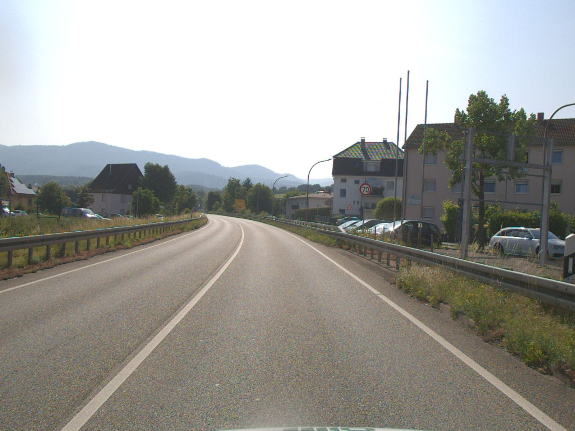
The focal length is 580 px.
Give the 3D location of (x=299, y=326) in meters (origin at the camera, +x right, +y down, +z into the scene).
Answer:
(0.17, 1.46, 8.02)

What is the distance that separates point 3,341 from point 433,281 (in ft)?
23.9

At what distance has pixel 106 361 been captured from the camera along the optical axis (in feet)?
19.6

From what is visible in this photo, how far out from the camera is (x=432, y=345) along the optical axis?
6.88 meters

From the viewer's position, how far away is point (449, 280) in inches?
404

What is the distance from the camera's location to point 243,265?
1707cm

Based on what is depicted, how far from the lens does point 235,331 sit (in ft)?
25.0

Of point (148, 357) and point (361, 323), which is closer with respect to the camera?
point (148, 357)

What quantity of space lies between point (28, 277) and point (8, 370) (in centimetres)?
868

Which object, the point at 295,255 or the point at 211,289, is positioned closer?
the point at 211,289

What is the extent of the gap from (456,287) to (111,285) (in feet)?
23.3

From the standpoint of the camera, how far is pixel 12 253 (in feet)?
48.7

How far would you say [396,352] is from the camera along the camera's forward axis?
6.52 meters

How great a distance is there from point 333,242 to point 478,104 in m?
9.52

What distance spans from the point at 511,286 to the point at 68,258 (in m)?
13.7

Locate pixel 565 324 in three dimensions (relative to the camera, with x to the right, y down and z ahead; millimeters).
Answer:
(3029, 1131, 6281)

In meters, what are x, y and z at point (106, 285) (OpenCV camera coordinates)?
(-3.84, 1.42, 12.43)

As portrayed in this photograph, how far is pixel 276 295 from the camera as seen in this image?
35.8 ft

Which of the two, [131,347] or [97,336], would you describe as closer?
[131,347]

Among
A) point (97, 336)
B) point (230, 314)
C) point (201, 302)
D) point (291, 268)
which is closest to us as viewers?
point (97, 336)

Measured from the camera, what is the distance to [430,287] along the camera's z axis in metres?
10.6

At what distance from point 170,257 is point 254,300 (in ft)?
33.0

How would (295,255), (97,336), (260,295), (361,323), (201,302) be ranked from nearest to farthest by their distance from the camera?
(97,336)
(361,323)
(201,302)
(260,295)
(295,255)
